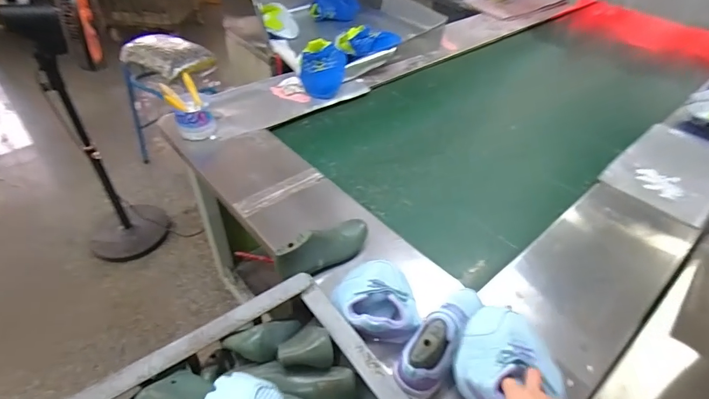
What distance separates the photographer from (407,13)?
183.2 centimetres

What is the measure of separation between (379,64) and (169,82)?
0.89 metres

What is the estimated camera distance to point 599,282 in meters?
0.86

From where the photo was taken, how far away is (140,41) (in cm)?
186.2

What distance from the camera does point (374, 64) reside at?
59.79 inches

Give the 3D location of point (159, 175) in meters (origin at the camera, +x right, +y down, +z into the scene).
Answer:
(-1.071, -0.133, 2.223)

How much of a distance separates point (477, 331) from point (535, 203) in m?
0.55

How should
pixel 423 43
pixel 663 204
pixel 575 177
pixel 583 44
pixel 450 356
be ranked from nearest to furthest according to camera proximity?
pixel 450 356, pixel 663 204, pixel 575 177, pixel 423 43, pixel 583 44

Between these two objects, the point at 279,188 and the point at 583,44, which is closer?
the point at 279,188

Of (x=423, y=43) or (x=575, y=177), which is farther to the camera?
(x=423, y=43)

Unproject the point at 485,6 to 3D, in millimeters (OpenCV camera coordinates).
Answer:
(780, -1149, 2408)

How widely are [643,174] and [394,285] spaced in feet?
2.80

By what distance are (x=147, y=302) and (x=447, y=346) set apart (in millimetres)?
1312

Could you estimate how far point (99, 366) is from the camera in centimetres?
148.2

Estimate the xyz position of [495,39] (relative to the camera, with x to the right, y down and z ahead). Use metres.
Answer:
(0.705, -0.802, 2.019)

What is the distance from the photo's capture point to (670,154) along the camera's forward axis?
127.3 centimetres

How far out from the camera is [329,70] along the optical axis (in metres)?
1.40

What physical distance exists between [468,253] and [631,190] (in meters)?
0.50

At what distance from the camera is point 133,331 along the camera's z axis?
60.13 inches

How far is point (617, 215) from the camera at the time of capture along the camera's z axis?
3.331 feet

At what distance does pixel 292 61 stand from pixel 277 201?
732mm

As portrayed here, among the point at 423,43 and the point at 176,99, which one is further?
the point at 423,43

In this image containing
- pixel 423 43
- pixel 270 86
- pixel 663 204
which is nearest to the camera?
pixel 663 204
